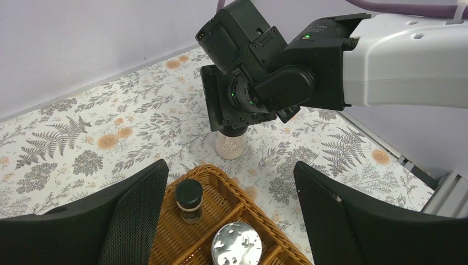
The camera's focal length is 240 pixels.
[request] is the wicker on the gripper's right side
Yes or no?
[reply] No
[request] what's the side-to-side gap from the fingers to the black knobbed lid
Answer in a sentence.
[reply] I need to move sideways to line up with the black knobbed lid, and the move is 6cm to the left.
[request] Could you estimate how far the wicker is from the camera? Answer in a sentence.
[reply] From where the picture was taken, the wicker is about 41cm away.
[request] How much distance separates the camera from the black knobbed lid? Answer in a sentence.
[reply] The photo places the black knobbed lid at a depth of 35cm.
